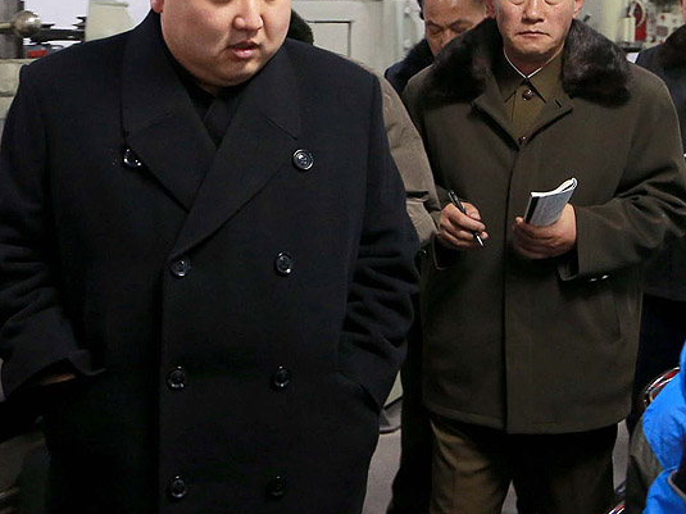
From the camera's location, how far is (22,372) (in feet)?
4.52

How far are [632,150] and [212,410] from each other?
936 mm

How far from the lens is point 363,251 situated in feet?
5.11

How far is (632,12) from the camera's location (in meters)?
4.97

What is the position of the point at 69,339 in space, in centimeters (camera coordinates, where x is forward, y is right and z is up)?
(141, -31, -9)

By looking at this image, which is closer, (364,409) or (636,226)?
(364,409)

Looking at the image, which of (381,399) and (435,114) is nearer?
(381,399)

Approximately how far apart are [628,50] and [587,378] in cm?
334

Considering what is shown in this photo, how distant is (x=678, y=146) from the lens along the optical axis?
6.86ft

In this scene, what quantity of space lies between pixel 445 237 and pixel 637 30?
11.4 feet

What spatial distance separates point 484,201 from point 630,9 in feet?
10.1

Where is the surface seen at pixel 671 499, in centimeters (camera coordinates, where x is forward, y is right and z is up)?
(107, 27, -20)

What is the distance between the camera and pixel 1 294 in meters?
1.42

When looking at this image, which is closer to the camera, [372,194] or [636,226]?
[372,194]

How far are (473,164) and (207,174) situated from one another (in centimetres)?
73

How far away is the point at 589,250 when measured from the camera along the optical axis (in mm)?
1945

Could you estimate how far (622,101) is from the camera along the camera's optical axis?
2009mm

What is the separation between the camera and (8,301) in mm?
1418

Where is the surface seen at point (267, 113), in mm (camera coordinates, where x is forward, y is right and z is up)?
(1461, -88, 166)

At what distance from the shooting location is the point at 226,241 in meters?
1.40

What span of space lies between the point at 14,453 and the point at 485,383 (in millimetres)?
742
